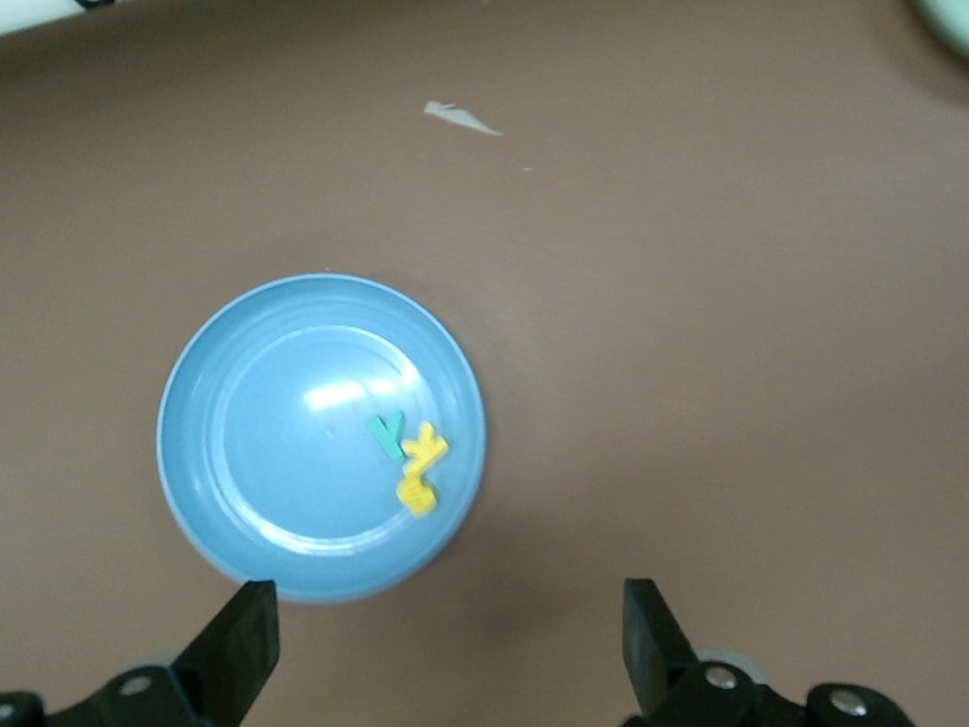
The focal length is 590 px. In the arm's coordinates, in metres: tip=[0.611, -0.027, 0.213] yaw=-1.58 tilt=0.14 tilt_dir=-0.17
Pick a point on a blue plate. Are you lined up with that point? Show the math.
Blue plate: at (280, 477)
Where the gripper would land: (467, 487)
Gap right in the picture: about -0.118 m
Gap up in the picture: about 0.008 m
Picture right, in the arm's axes = (cos(yaw), sin(yaw)) = (cos(-1.58), sin(-1.58)) = (-0.009, -1.000)
Picture up, in the arm's axes = (-sin(yaw), cos(yaw)) = (1.000, -0.009)
Move = gap right * picture right + gap up * picture up = -0.118 * (-0.009, -1.000) + 0.008 * (1.000, -0.009) = (0.009, 0.118) m
Goal = tip + move = (0.611, -0.027) + (0.009, 0.118) = (0.620, 0.091) m
Distance to move = sqrt(0.009^2 + 0.118^2) = 0.118 m
Lined up (within 0.02 m)? 0.118 >= 0.02, so no
